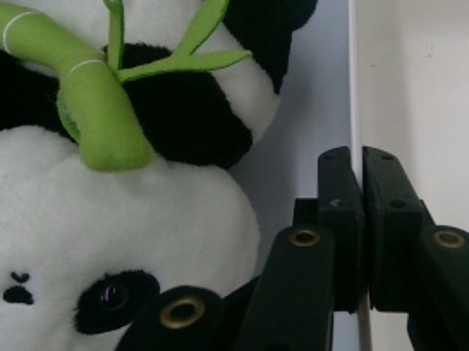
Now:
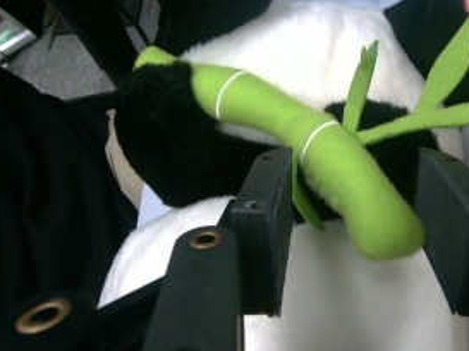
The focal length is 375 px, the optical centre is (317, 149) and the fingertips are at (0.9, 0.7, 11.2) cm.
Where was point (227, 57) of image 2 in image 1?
out of view
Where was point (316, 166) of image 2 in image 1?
[66, 96]
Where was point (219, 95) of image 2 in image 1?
[4, 31]
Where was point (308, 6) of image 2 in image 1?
out of view
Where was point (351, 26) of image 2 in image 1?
out of view
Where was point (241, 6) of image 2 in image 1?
out of view
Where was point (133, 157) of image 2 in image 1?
out of view
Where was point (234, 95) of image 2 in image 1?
[18, 32]
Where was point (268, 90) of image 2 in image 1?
[52, 29]
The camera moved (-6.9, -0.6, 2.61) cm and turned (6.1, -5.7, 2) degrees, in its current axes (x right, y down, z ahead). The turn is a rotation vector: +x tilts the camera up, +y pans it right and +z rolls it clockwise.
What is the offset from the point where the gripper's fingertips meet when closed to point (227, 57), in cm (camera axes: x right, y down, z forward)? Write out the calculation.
Match in image 1: out of view, so can't triangulate
Depth ≈ 14.2 cm
Right of the camera = (x − centre x) × depth ÷ focal length = (227 − 317) × 14.2 ÷ 375 = -3.4 cm
Down from the camera = (y − centre y) × depth ÷ focal length = (57 − 149) × 14.2 ÷ 375 = -3.5 cm
From the fingertips = (right, down, depth) − fingertips = (-3.4, -3.5, 14.2) − (0.9, 0.7, 11.2) = (-4.3, -4.2, 3.0) cm
If I closed now, would that point be between the fingertips? no
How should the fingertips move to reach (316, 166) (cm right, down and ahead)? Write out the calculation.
Match in image 1: (66, 96)
Lens distortion: small
Without the rotation = (66, 96) rotated by (-6.1, 5.7, -2) degrees = (118, 146)
Parallax in x = 118 − 316 = -198 px
Pixels from centre = 118 − 317 = -199 px
Depth = (focal length × move right − pixels from centre × move ahead) ÷ parallax = (375 × (-6.9) − (-199) × 2.61) ÷ (-198) = (-2587.5 − (-519.39)) ÷ (-198) = -2068.11 ÷ (-198) = 10.4 cm
Right of the camera = (x − centre x) × depth ÷ focal length = (316 − 317) × 10.4 ÷ 375 = 0.0 cm
Down from the camera = (y − centre y) × depth ÷ focal length = (166 − 149) × 10.4 ÷ 375 = 0.5 cm
From the fingertips = (right, down, depth) − fingertips = (0.0, 0.5, 10.4) − (0.9, 0.7, 11.2) = (-0.9, -0.2, -0.8) cm
If I closed now, would that point be between the fingertips? yes
